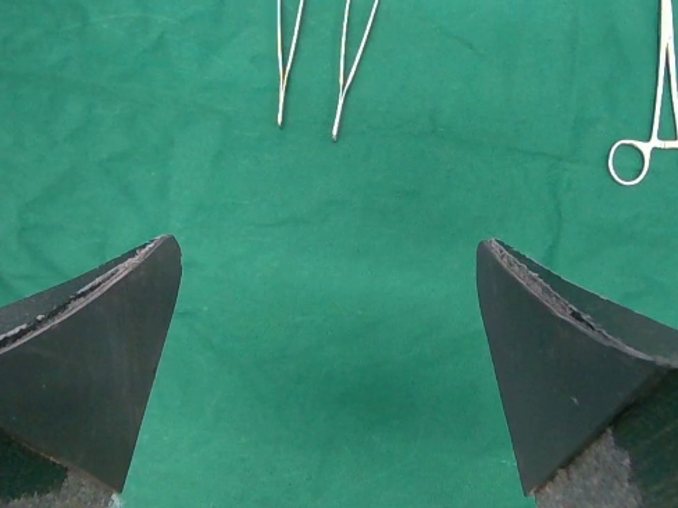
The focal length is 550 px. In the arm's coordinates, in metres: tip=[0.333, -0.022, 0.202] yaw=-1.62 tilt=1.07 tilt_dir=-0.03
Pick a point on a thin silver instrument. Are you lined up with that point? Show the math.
Thin silver instrument: at (666, 28)
Where the gripper would land if lowered vertically: (352, 272)
Gap right in the picture ≈ 0.199 m
Gap up in the picture ≈ 0.156 m
Picture right, in the arm's axes = (cos(yaw), sin(yaw)) = (cos(-1.62), sin(-1.62)) = (-0.049, -0.999)
Picture up, in the arm's axes = (-sin(yaw), cos(yaw)) = (0.999, -0.049)
Move = gap right * picture right + gap up * picture up = 0.199 * (-0.049, -0.999) + 0.156 * (0.999, -0.049) = (0.146, -0.206) m
New position = tip + move = (0.333, -0.022) + (0.146, -0.206) = (0.479, -0.228) m
Length of the move = sqrt(0.146^2 + (-0.206)^2) = 0.252 m
Lined up (within 0.02 m)? 0.252 >= 0.02, so no
